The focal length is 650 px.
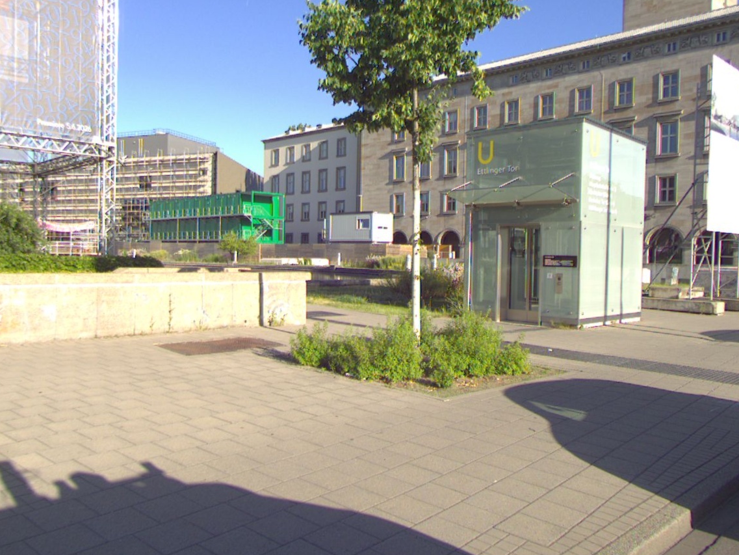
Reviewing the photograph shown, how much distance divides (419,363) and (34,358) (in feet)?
15.0

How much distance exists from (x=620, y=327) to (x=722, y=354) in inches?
140

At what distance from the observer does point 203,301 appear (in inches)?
411

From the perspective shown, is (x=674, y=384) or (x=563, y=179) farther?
(x=563, y=179)

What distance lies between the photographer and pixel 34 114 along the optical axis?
14.4 metres

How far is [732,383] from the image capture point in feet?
26.1

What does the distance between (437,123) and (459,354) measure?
285cm

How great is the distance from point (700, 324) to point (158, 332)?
1180 centimetres

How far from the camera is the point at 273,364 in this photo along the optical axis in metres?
7.71

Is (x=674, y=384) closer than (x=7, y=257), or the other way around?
(x=674, y=384)

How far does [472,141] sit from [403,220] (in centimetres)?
5910

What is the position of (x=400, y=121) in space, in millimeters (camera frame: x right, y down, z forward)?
(382, -1893, 8187)

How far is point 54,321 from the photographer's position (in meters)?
8.63

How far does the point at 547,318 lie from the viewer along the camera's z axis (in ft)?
47.1

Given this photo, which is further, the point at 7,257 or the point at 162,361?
the point at 7,257

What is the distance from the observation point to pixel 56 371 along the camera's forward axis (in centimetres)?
658

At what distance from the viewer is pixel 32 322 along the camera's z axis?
8.41 metres

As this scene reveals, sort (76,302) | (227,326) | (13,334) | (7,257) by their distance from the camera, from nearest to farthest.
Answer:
1. (13,334)
2. (76,302)
3. (227,326)
4. (7,257)

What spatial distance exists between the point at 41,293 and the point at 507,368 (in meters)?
6.25

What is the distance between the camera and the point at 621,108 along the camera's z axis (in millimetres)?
58202

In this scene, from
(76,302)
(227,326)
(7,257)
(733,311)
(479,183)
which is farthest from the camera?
(733,311)

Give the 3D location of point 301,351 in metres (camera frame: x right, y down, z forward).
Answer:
(-0.85, 0.88, 7.97)

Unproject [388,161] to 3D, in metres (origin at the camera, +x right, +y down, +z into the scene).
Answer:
(2.09, -13.11, 75.83)
